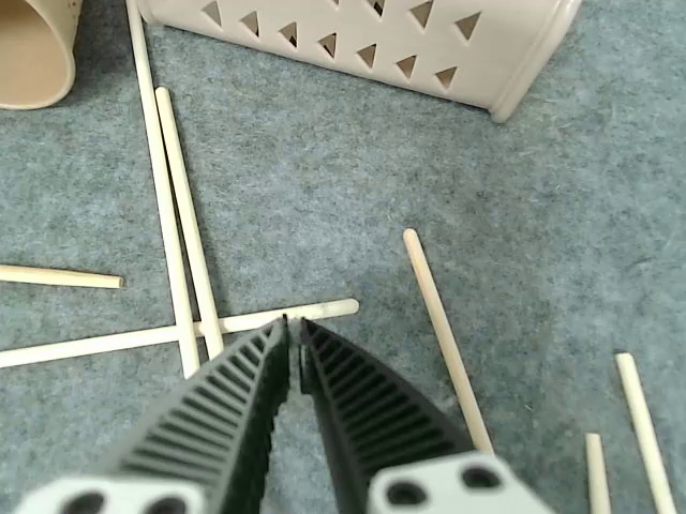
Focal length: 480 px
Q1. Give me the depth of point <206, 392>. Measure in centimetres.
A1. That's 9.8 cm.

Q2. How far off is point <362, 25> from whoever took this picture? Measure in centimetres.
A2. The camera is 18.4 cm from point <362, 25>.

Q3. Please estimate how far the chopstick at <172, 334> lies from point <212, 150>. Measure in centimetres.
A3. ~7.7 cm

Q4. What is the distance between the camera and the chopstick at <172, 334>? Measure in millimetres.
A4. 176 mm or so.

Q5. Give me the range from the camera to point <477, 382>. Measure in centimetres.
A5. Its depth is about 17.8 cm.

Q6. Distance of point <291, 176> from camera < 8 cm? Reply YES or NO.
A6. NO

